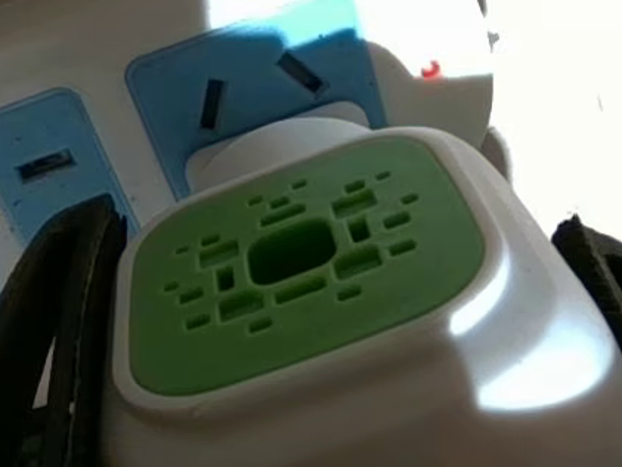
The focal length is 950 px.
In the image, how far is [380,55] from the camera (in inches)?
5.82

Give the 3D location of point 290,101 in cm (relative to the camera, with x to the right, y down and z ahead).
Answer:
(-0.3, -2.0, 14.8)

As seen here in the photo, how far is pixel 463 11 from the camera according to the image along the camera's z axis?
149 mm

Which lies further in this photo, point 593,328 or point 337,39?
point 337,39

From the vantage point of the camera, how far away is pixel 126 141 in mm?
146

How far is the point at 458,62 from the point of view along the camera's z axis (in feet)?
0.499

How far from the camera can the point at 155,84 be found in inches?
5.64

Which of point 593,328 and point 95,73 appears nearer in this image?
point 593,328

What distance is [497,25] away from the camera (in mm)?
168

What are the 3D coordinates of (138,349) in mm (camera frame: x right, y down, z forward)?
(-17, 11, 90)

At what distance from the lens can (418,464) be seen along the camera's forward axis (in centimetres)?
7.8

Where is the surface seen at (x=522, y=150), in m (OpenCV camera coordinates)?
(0.040, -0.016, 0.185)

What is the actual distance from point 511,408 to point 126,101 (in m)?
0.086

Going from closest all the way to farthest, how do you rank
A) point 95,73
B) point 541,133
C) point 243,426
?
point 243,426 < point 95,73 < point 541,133

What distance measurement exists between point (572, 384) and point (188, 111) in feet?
0.271

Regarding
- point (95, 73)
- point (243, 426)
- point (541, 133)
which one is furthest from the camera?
point (541, 133)

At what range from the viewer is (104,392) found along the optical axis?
0.305 ft

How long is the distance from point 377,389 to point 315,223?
0.023m

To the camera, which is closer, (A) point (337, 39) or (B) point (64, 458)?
(B) point (64, 458)

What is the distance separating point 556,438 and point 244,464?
2.6 centimetres

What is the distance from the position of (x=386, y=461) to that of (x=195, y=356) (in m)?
0.020

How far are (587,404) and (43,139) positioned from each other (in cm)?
9.4

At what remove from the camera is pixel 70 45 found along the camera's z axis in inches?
5.54
